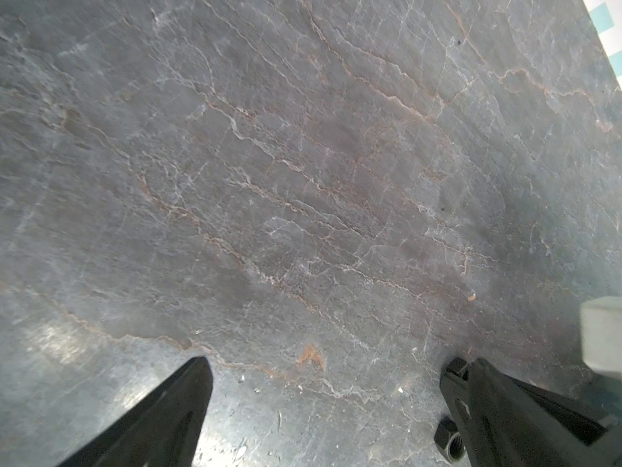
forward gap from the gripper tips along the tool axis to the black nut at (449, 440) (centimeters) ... 4.0
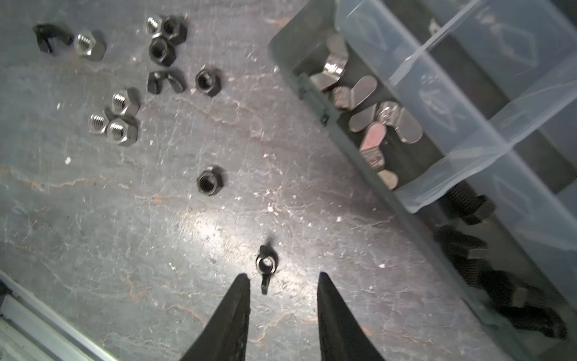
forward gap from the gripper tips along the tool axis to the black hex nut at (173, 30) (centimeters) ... 18.3
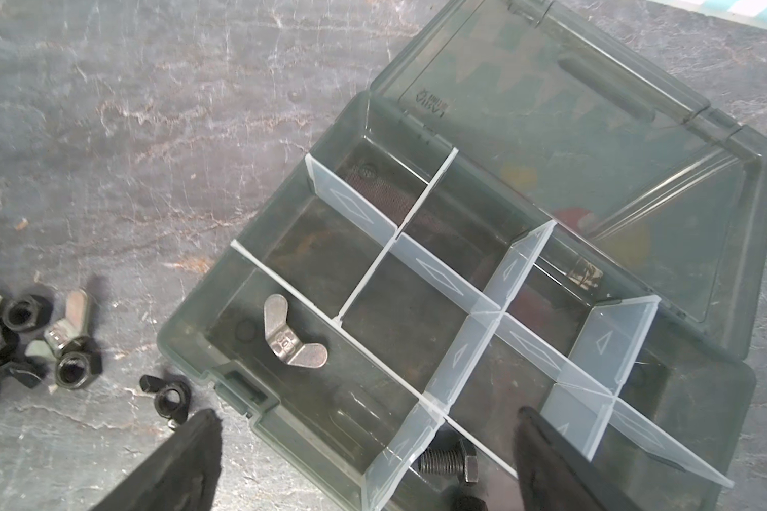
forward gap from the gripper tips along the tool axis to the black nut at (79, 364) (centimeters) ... 10.2
